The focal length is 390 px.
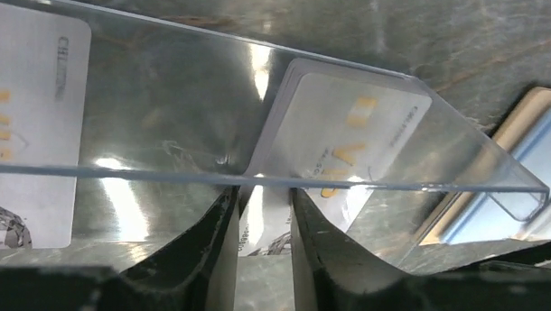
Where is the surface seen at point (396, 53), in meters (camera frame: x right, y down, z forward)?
(0.042, -0.036, 0.138)

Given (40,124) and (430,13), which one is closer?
(40,124)

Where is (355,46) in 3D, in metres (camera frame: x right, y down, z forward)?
(0.027, -0.037, 0.131)

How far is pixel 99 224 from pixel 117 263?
2.7 centimetres

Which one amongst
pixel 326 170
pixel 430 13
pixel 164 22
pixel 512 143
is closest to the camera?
pixel 164 22

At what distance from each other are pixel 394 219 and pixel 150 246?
125 mm

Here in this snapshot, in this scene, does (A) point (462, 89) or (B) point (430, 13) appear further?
(A) point (462, 89)

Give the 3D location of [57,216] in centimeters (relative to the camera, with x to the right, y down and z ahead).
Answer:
(-7.7, 2.2, 13.6)

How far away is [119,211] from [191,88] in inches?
2.29

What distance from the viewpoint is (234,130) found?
0.134m

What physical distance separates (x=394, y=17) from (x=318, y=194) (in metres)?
0.073

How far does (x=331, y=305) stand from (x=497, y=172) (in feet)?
0.559

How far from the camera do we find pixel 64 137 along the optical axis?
0.381ft

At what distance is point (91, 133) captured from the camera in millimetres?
119

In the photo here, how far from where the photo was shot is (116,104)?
0.380 feet

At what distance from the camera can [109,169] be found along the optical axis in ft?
0.421

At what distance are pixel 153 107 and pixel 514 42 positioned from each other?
13.8 centimetres

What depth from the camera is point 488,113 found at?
17.6 centimetres

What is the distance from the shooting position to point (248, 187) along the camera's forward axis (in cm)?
14.3

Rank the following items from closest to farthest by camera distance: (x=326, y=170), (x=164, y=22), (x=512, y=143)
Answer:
(x=164, y=22), (x=326, y=170), (x=512, y=143)

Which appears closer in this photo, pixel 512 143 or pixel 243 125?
pixel 243 125

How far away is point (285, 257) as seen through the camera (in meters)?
0.202

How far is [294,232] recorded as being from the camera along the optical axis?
0.454 feet
